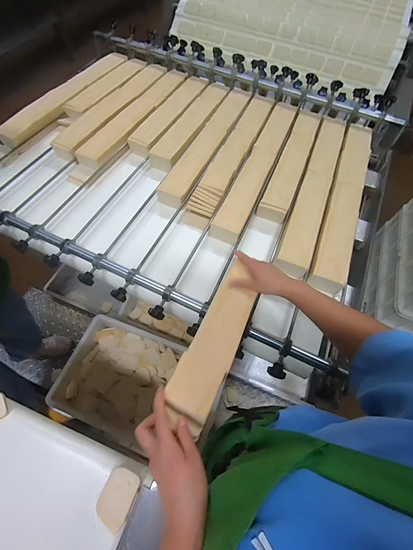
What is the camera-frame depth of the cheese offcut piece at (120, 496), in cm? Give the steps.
Edge pixels: (129, 469), (105, 526)
Physical span across the view ≈ 11.1 cm
Apparent span = √((129 − 105)² + (526 − 469)²) = 62 px
Focal length ≈ 260 px
Depth = focal length × physical span / apparent span = 260 × 11.1 / 62 = 46.5 cm
